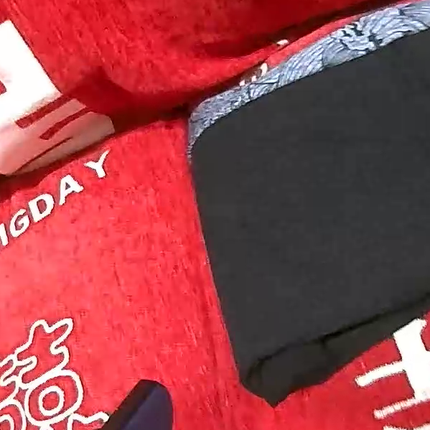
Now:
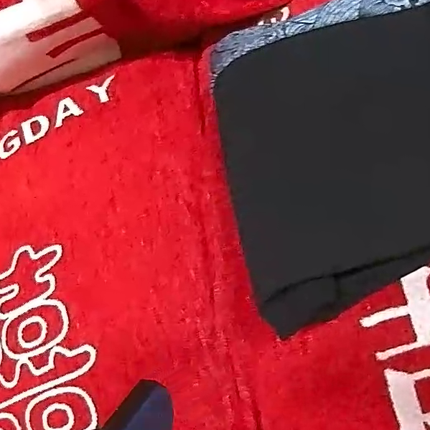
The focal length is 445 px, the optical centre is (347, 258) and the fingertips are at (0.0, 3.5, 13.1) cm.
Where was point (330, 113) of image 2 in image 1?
[298, 175]
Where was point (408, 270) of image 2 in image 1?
[400, 325]
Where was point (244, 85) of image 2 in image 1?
[216, 155]
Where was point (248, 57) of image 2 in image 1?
[216, 126]
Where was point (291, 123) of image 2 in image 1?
[261, 190]
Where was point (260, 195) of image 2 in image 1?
[236, 266]
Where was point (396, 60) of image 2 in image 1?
[362, 109]
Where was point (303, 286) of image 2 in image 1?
[287, 353]
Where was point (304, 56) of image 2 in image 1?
[273, 116]
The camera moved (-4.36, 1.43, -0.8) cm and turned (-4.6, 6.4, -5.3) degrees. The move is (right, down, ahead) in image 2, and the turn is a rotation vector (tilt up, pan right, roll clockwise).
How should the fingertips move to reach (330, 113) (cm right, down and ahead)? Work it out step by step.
In image 1: (298, 175)
Lens distortion: small
Without the rotation = (298, 175) rotated by (4.6, -6.4, 5.3) degrees = (255, 129)
Shift in x = 255 - 330 = -75 px
Pixels from centre = 255 - 347 = -92 px
Depth = (focal length × move right - pixels from centre × move ahead) / shift = (445 × (-4.36) - (-92) × (-0.8)) / (-75) = (-1940.2 - 73.6) / (-75) = -2013.8 / (-75) = 26.9 cm
Right of the camera ≈ -1.1 cm
Down from the camera ≈ -9.0 cm
From the fingertips = (right, down, depth) - fingertips = (-1.1, -9.0, 26.9) - (0.0, 3.5, 13.1) = (-1.1, -12.5, 13.8) cm
Between the fingers? no
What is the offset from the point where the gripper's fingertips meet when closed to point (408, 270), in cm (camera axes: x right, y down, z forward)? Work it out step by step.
In image 1: (400, 325)
Lens distortion: small
Without the rotation = (400, 325) rotated by (4.6, -6.4, 5.3) degrees = (345, 291)
Shift in x = 345 - 408 = -63 px
Pixels from centre = 345 - 347 = -2 px
Depth = (focal length × move right - pixels from centre × move ahead) / shift = (445 × (-4.36) - (-2) × (-0.8)) / (-63) = (-1940.2 - 1.6) / (-63) = -1941.8 / (-63) = 30.8 cm
Right of the camera = (x - centre x) × depth / focal length = (408 - 347) × 30.8 / 445 = 4.2 cm
Down from the camera = (y - centre y) × depth / focal length = (270 - 258) × 30.8 / 445 = 0.8 cm
From the fingertips = (right, down, depth) - fingertips = (4.2, 0.8, 30.8) - (0.0, 3.5, 13.1) = (4.2, -2.7, 17.7) cm
Between the fingers? no
